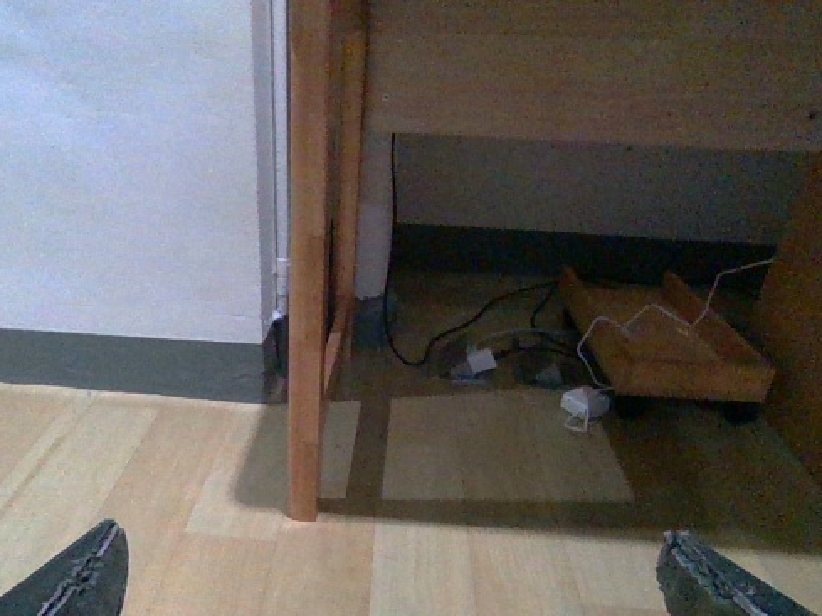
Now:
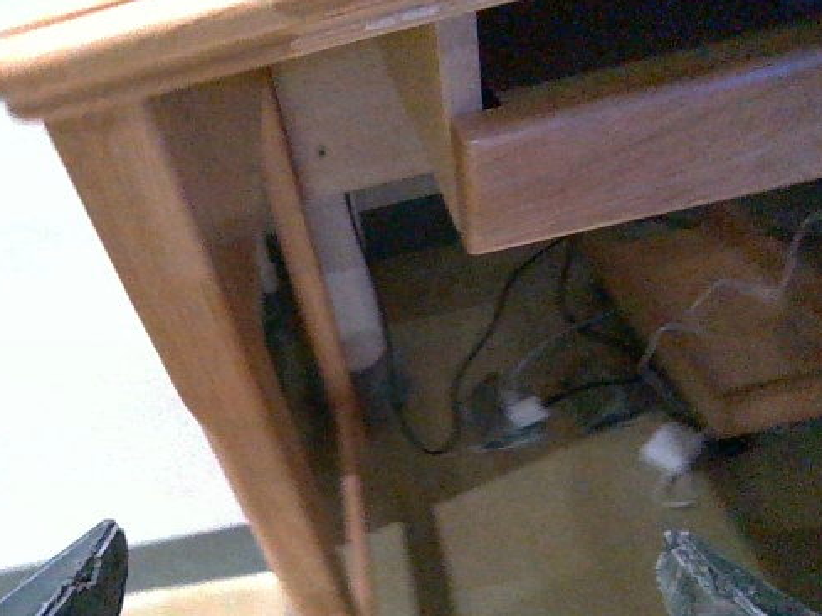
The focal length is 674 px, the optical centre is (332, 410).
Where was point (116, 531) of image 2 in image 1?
on the gripper
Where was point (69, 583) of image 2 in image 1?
on the gripper
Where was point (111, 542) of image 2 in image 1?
on the gripper
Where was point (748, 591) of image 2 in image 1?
on the gripper
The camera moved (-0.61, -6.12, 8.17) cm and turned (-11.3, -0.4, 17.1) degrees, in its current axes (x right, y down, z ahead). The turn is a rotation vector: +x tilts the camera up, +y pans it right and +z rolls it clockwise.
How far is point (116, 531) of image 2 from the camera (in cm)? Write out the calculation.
Same point in image 1: it moves with the camera, so can't triangulate
Depth by eye ≈ 9.7 cm
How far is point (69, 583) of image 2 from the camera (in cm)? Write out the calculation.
Same point in image 1: it moves with the camera, so can't triangulate
Depth by eye ≈ 8.2 cm
